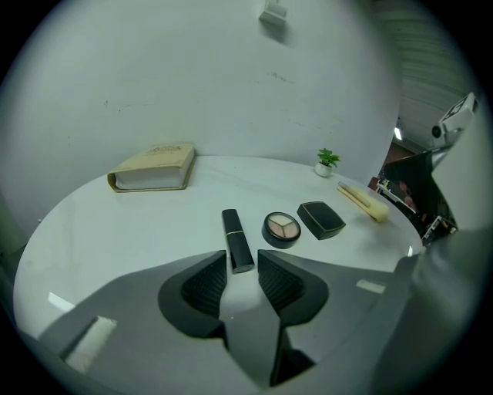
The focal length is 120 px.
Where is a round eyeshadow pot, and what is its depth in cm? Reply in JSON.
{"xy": [281, 231], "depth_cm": 13.6}
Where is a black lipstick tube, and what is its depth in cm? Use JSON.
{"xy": [242, 261], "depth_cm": 9.8}
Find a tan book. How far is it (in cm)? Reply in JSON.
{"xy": [163, 167], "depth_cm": 17.6}
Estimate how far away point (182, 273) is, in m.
0.06
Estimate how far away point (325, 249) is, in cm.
13.3
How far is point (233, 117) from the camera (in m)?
0.35
